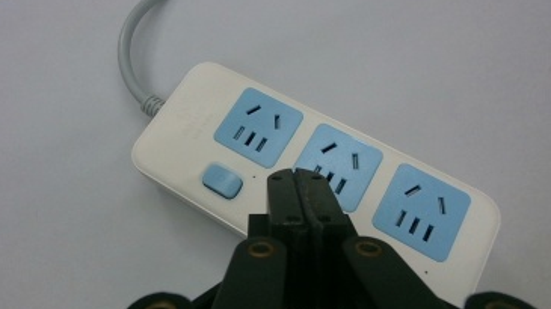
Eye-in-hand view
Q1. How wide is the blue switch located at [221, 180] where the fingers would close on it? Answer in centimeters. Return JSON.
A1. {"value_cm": 1.3}

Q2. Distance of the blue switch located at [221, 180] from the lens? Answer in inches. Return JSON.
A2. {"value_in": 6.0}

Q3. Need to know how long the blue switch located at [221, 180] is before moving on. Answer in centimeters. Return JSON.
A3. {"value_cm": 1.8}

